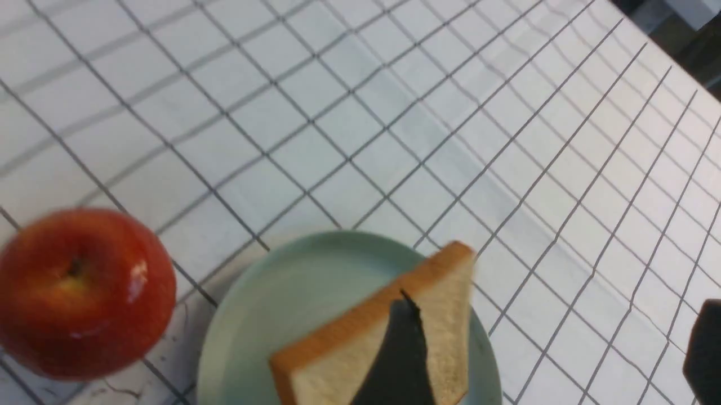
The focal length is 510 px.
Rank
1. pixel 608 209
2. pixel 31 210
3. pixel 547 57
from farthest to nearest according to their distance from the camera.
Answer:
pixel 547 57 > pixel 608 209 > pixel 31 210

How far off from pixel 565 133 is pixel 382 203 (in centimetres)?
25.2

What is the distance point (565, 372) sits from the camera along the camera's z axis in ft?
1.333

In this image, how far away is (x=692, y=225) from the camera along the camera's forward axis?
0.548 meters

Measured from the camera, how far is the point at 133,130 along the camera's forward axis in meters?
0.387

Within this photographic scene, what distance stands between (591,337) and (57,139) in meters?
0.444

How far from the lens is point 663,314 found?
107mm

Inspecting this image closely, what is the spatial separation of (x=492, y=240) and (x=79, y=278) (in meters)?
0.323

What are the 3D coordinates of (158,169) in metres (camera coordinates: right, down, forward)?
(-0.152, -0.030, 0.379)

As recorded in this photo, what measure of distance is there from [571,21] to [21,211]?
2.155 feet

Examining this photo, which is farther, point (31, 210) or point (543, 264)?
point (543, 264)

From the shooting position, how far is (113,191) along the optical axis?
359mm

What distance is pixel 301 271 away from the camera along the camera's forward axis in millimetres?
364

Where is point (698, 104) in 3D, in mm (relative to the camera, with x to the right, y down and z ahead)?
(444, -139, 678)

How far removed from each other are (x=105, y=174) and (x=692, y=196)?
0.591 meters

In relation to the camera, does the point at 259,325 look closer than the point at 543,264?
Yes

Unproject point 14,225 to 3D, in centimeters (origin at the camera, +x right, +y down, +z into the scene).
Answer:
(-22.3, 1.0, 32.5)

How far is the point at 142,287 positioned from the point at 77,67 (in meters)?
0.226

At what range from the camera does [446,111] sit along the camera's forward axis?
517mm

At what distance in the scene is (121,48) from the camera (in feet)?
1.372

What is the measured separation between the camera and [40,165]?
350 mm

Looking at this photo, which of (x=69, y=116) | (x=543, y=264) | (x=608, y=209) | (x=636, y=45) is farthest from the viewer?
(x=636, y=45)
